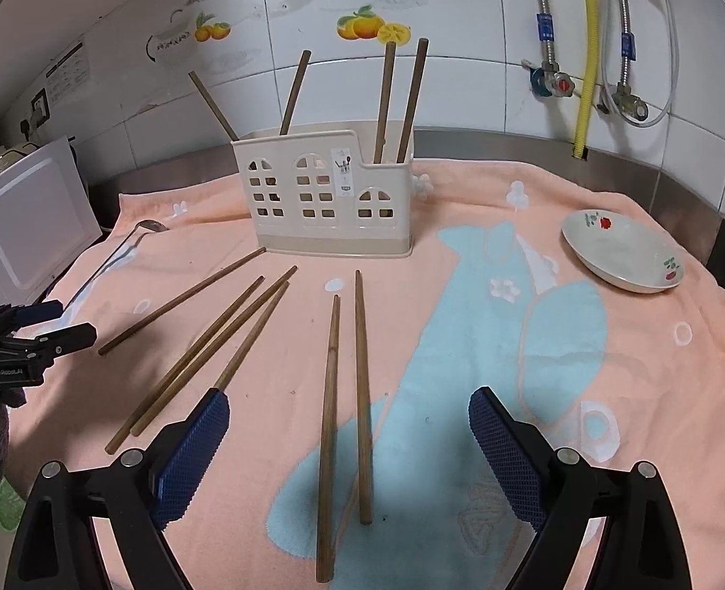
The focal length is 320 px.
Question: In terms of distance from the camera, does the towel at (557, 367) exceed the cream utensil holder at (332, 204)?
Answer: no

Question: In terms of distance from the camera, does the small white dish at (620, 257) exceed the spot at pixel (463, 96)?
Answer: no

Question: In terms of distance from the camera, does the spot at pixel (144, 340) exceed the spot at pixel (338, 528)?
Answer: yes

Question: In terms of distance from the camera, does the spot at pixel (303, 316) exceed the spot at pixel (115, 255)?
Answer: no

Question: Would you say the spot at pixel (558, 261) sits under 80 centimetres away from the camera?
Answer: yes

